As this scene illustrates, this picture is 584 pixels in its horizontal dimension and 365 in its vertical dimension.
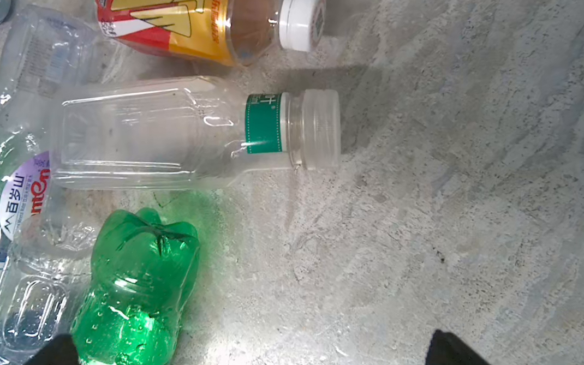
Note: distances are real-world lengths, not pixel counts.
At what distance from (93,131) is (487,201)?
0.210m

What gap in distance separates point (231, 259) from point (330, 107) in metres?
0.111

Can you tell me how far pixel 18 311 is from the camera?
7.99 inches

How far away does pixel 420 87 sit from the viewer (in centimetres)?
20.9

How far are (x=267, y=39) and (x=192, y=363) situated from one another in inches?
7.63

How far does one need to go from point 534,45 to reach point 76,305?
0.284 m

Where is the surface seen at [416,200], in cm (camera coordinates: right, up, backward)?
(6.5, -0.8, -21.0)

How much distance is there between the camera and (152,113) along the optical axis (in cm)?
18.8

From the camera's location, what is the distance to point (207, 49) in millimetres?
195

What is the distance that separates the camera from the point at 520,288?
199mm

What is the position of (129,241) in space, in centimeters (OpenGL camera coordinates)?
(-8.9, -3.0, -19.5)

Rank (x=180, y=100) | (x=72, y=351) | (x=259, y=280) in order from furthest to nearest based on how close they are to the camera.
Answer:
(x=259, y=280) > (x=180, y=100) > (x=72, y=351)

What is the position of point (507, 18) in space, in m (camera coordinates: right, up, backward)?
(0.111, 0.081, -0.200)

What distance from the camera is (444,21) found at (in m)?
0.207

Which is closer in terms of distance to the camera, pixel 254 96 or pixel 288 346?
pixel 254 96

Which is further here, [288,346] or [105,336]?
[288,346]

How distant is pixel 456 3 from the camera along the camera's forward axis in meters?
0.205

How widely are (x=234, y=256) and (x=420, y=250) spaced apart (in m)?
0.107

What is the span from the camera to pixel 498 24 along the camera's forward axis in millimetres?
201

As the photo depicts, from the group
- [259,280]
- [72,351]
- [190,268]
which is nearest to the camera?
[72,351]

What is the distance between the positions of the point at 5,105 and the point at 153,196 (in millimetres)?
111

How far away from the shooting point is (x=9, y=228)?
227mm
